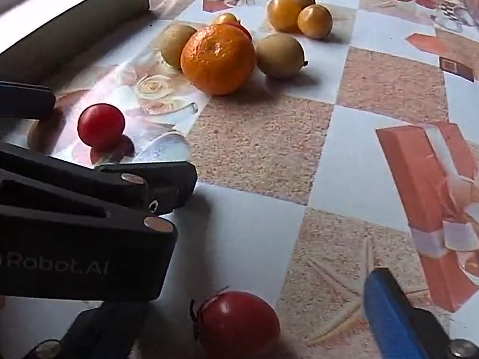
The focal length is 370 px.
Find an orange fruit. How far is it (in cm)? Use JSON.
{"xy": [219, 58], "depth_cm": 16.9}
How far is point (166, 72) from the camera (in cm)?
20.5
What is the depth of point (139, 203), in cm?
9.6
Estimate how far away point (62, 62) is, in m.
0.219
